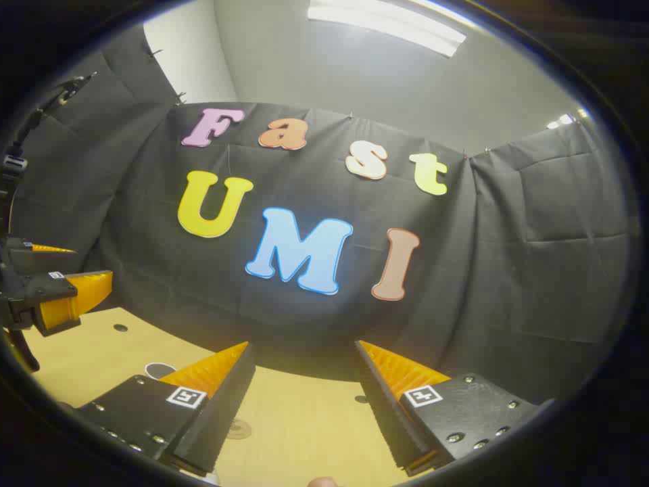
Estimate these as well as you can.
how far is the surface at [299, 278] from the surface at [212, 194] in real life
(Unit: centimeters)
About 54.6 centimeters.
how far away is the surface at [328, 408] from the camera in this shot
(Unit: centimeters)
About 44.8 centimeters.
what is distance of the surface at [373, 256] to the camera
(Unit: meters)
It's roughly 0.840 meters from the lens.
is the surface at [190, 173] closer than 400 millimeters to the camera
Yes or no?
No
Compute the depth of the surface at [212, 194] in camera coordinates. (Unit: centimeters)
That's 82.0 centimeters.
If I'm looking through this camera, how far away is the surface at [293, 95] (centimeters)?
About 137.2 centimeters from the camera.
